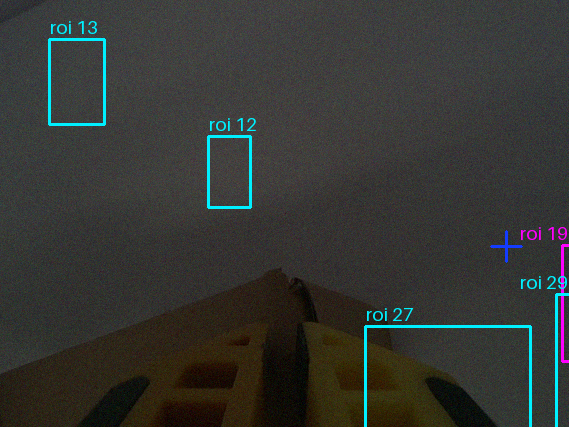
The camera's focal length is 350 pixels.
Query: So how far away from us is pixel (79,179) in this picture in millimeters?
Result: It's about 321 mm away.
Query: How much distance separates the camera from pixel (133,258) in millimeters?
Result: About 265 mm.
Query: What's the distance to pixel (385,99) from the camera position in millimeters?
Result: Approximately 215 mm.
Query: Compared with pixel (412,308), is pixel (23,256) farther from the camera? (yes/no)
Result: Yes.
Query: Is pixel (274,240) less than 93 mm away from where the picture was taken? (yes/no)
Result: No.
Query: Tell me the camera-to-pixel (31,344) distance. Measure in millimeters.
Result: Roughly 285 mm.
